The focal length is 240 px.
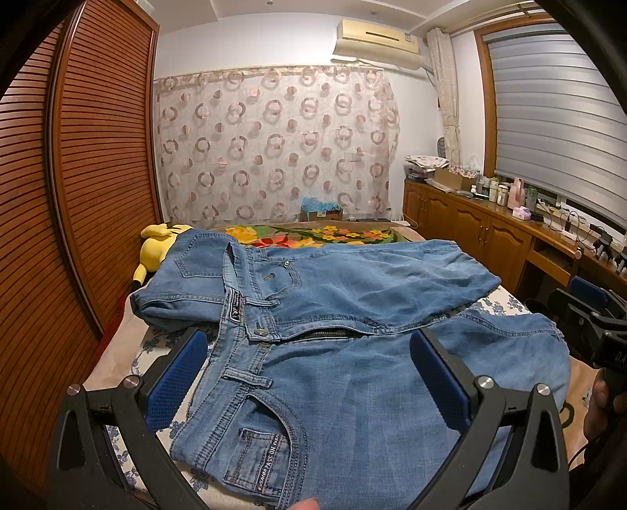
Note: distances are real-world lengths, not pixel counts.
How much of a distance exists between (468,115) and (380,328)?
88.62 inches

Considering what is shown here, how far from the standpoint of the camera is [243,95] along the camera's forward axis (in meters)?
1.633

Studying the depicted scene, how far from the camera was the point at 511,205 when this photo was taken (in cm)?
121.8

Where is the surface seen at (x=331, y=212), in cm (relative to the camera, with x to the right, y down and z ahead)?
(19.1, -42.6, 198.3)

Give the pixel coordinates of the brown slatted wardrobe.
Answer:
(78, 196)

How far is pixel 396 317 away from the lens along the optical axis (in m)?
0.320

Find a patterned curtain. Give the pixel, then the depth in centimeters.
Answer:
(274,145), 186.7 centimeters

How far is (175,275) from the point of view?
351 mm

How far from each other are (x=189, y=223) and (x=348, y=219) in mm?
1449

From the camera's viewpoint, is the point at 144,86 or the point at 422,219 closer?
the point at 144,86

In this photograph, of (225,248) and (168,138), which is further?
(168,138)

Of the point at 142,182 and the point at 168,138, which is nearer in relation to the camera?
the point at 142,182

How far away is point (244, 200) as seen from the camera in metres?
2.013

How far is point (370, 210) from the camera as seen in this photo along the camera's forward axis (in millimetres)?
2183

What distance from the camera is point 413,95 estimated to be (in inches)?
70.15

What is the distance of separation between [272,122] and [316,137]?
392 mm

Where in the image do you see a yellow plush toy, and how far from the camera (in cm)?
(157,251), 85.9 cm

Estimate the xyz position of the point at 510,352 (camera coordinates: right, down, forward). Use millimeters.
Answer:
(282, 123, 237)

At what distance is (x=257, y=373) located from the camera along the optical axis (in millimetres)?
236

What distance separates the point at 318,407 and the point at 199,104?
7.361 feet
